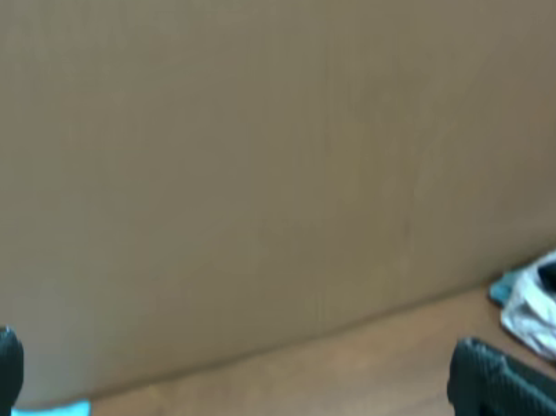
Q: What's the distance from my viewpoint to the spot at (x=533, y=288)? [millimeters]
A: 740 millimeters.
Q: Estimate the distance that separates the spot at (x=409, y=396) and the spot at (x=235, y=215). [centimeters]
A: 38.1 centimeters.
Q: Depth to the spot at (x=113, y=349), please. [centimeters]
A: 66.0 centimeters.
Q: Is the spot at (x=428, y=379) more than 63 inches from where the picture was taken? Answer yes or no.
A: No.
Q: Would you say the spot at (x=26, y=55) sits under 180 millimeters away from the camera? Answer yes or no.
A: No.
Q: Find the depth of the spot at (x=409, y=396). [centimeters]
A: 68.6 centimeters.
